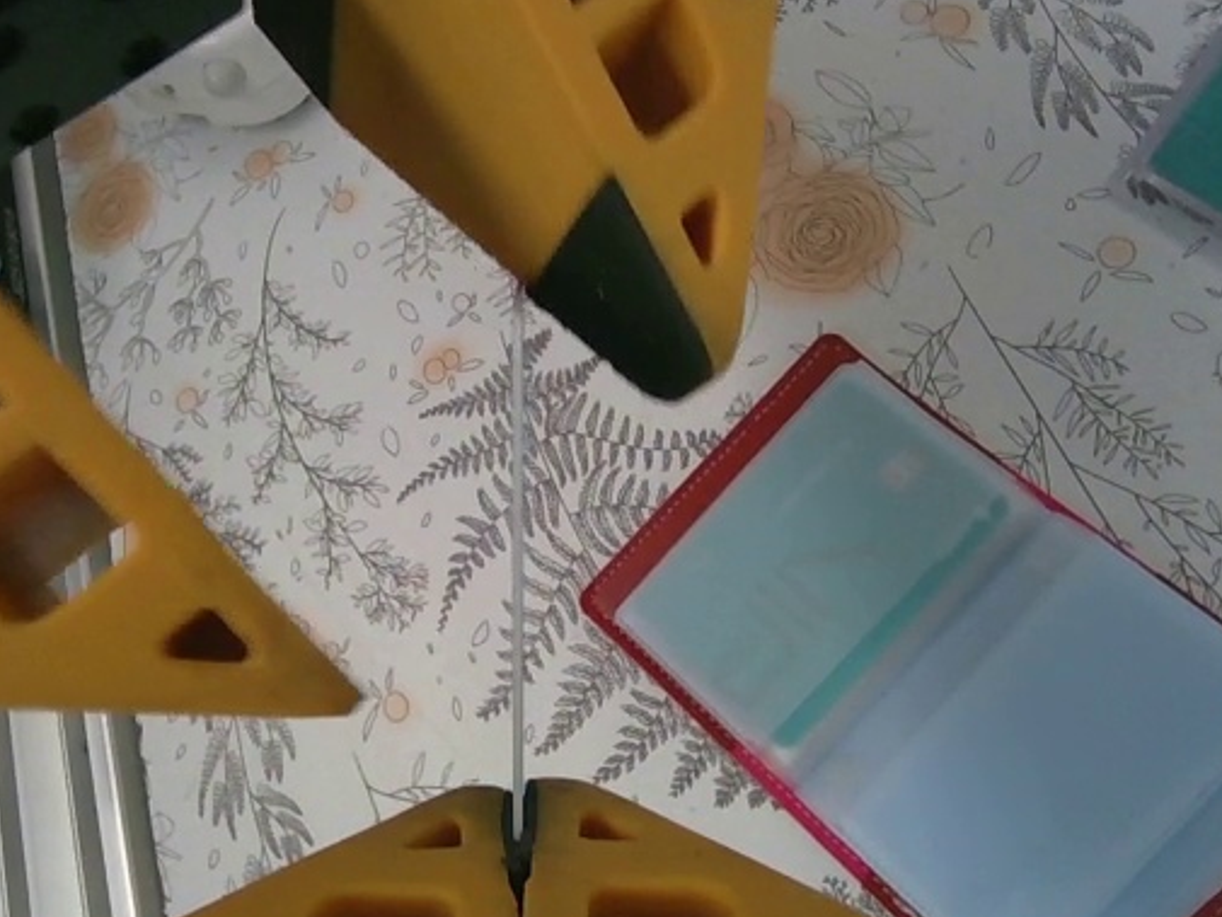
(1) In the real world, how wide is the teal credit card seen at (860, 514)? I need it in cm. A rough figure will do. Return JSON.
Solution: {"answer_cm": 6}
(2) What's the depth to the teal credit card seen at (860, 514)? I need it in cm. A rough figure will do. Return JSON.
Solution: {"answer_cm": 25}
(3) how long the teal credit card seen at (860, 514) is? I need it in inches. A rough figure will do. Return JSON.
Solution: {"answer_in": 4}
